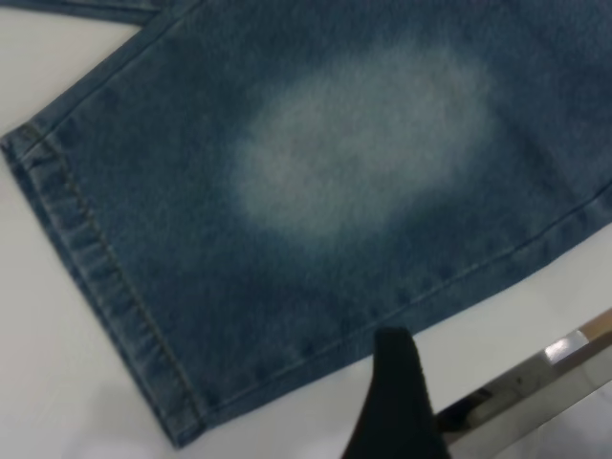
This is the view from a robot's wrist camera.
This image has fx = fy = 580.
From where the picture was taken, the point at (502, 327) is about 32.4 centimetres away.
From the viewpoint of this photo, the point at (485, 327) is 32.2 centimetres away.
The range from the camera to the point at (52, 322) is 28.1 centimetres.
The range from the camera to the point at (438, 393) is 31.3 centimetres.
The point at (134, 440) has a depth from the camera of 28.2 centimetres.
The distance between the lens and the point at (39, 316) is 28.1 centimetres.
